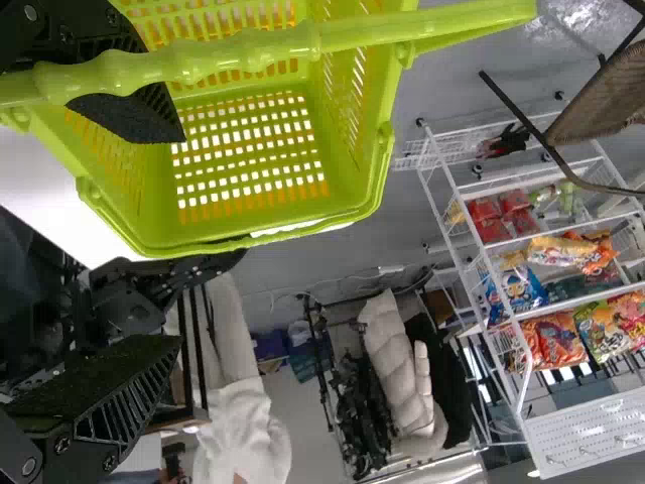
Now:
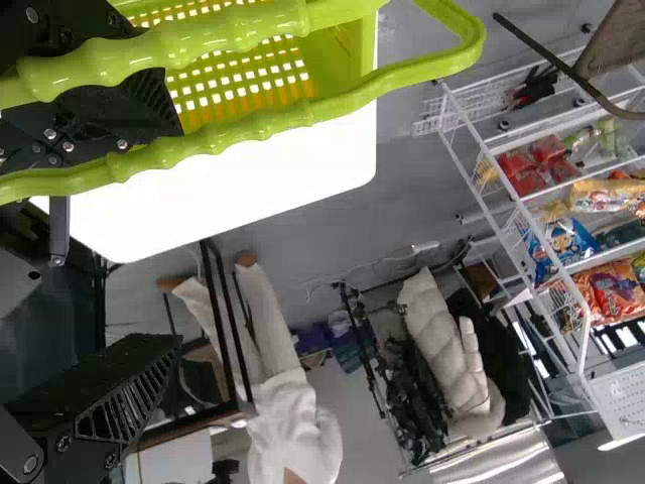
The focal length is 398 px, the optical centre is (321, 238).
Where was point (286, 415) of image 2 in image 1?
[241, 423]
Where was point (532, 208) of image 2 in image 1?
[493, 255]
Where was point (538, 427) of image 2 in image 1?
[476, 452]
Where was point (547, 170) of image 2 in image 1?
[510, 221]
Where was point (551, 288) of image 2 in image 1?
[501, 332]
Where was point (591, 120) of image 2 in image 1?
[554, 180]
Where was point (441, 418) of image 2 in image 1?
[386, 437]
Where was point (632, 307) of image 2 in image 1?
[569, 356]
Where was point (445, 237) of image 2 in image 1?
[411, 262]
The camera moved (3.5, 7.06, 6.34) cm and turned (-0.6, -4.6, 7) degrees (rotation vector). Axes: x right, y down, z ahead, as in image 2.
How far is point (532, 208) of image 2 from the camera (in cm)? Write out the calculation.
In image 1: (493, 255)
Lens distortion: small
Corrected for the turn = (493, 255) rotated by (0.6, 4.6, -7) degrees = (533, 228)
Parallax in y = 228 − 208 = 20 px
Pixels from centre = 228 − 238 = -10 px
Depth = (focal length × move down − pixels from centre × move ahead) ÷ parallax = (398 × 7.06 − (-10) × 6.34) ÷ 20 = (2809.88 − (-63.4)) ÷ 20 = 2873.28 ÷ 20 = 143.7 cm
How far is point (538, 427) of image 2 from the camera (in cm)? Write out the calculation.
In image 1: (476, 452)
Lens distortion: small
Corrected for the turn = (476, 452) rotated by (0.6, 4.6, -7) degrees = (539, 432)
Parallax in y = 432 − 427 = 5 px, too small to triangulate
Depth ≈ 311.9 cm
